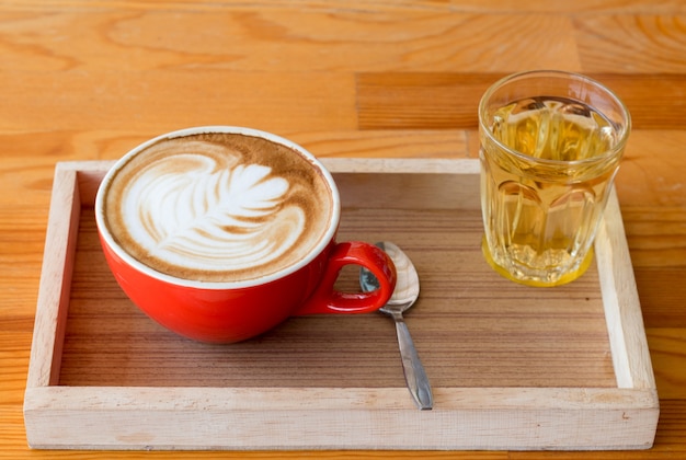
The breadth of the glass of tea at <547, 171> is about 64 millimeters.
The true width of the red coffee cup at <209, 288> is 94 millimeters.
If the glass of tea at <547, 171> and the wooden serving tray at <349, 360> were placed side by side, the bigger would be the wooden serving tray.
The object referred to as the red coffee cup at <209, 288> is roughly 135 millimeters long.
In camera coordinates, the cappuccino at <218, 206> has a depth of 705 millimeters.
